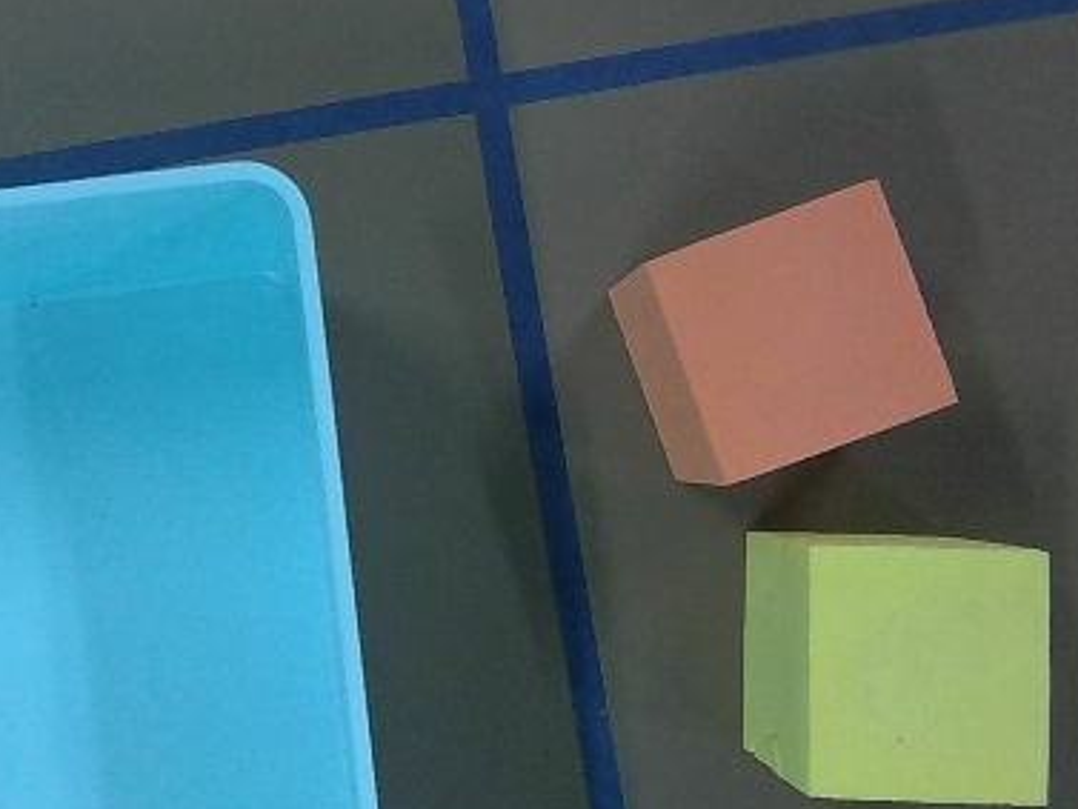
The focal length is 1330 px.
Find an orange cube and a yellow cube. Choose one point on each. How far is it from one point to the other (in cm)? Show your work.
Orange cube: at (784, 327), depth ≈ 33.5 cm
Yellow cube: at (902, 664), depth ≈ 33.3 cm
Gap in the image plane ≈ 9.0 cm
Depth gap = 33.5 - 33.3 = 0.2 cm
Straight-line distance = √(gap in the image plane² + depth gap²) = √(9.0² + 0.2²) = 9.0 cm
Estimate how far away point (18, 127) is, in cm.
39.6
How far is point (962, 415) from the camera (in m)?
0.39
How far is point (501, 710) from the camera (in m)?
0.39
